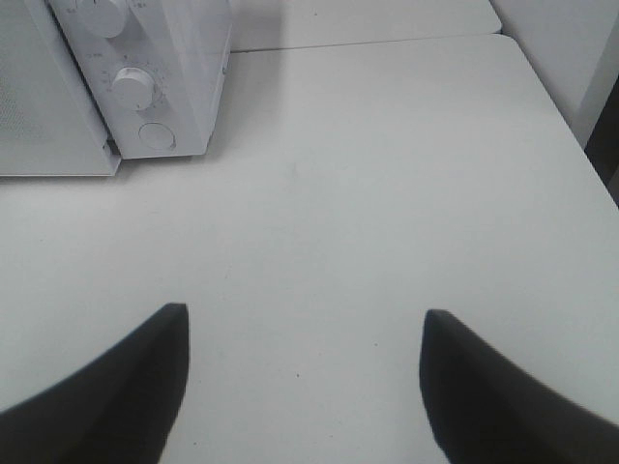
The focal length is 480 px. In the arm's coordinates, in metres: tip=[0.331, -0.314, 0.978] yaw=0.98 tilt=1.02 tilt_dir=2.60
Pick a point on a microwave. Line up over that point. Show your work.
Microwave: pixel (184, 58)
Where the gripper would land: below the image
Gap right in the image ≈ -0.124 m
Gap up in the image ≈ 0.352 m
Image right, in the arm's axes = (cos(yaw), sin(yaw)) = (cos(0.98), sin(0.98)) = (0.557, 0.830)
Image up, in the arm's axes = (-sin(yaw), cos(yaw)) = (-0.830, 0.557)
Move = gap right × image right + gap up × image up = -0.124 × (0.557, 0.830) + 0.352 × (-0.830, 0.557) = (-0.361, 0.093) m
Goal = tip + move = (0.331, -0.314) + (-0.361, 0.093) = (-0.030, -0.221) m
Length of the move = √((-0.361)² + 0.093²) = 0.373 m
Lined up already (within 0.02 m)? 0.373 ≥ 0.02, so no
